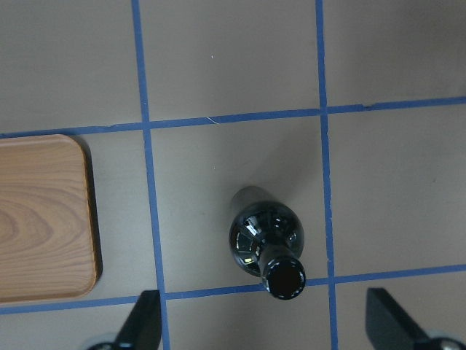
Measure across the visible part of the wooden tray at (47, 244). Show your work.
Physical span ≈ 22.5 cm
Edge pixels: (49, 135), (49, 297)
Span in pixels = 297 - 135 = 162 px
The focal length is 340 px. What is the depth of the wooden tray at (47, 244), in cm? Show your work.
Depth = focal length · physical span / span in pixels = 340 · 22.5 / 162 = 47.2 cm
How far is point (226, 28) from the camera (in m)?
0.451
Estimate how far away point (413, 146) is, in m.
0.469
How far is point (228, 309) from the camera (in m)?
0.482
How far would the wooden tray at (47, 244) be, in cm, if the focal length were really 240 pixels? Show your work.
Depth = focal length · physical span / span in pixels = 240 · 22.5 / 162 = 33.3 cm
